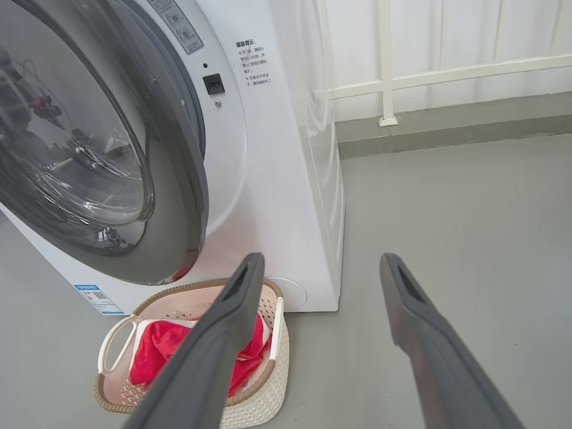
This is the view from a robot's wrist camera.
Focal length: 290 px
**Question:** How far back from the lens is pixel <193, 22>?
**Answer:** From the viewpoint of this photo, pixel <193, 22> is 364 millimeters away.

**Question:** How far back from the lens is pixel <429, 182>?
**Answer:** From the viewpoint of this photo, pixel <429, 182> is 989 millimeters away.

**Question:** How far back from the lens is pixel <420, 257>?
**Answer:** From the viewpoint of this photo, pixel <420, 257> is 705 millimeters away.

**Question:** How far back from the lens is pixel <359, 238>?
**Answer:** From the viewpoint of this photo, pixel <359, 238> is 821 millimeters away.

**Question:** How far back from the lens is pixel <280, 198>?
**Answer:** From the viewpoint of this photo, pixel <280, 198> is 461 millimeters away.

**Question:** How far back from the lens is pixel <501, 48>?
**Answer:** From the viewpoint of this photo, pixel <501, 48> is 1113 millimeters away.

